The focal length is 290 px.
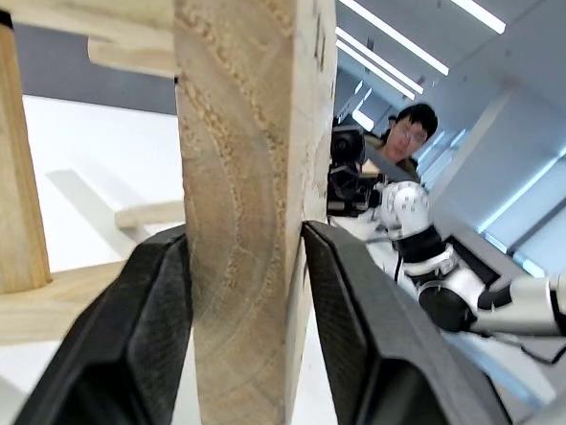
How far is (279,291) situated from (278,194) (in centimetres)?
2.7

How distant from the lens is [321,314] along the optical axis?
0.250 feet

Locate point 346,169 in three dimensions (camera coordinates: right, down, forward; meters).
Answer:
(0.076, -0.052, 0.353)

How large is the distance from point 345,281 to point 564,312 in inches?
17.14

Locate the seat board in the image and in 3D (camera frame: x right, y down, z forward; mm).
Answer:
[245, 222], at (-10, 3, 75)

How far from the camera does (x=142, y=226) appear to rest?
0.350m

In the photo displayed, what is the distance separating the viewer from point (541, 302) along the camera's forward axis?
1.189 ft

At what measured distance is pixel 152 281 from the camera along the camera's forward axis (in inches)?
2.38

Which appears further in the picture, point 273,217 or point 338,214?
point 338,214

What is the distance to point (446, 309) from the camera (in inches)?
16.33

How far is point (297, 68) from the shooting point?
2.76 inches

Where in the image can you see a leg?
[5,165]

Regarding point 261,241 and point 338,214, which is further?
point 338,214

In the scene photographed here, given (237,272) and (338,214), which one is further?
(338,214)

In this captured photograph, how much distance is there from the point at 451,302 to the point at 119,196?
0.478 metres

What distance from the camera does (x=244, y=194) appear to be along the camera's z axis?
0.242ft

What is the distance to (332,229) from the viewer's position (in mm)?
83

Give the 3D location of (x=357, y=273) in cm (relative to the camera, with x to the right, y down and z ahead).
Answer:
(1.6, 1.3, 6.3)

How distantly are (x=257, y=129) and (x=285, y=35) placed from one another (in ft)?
0.069
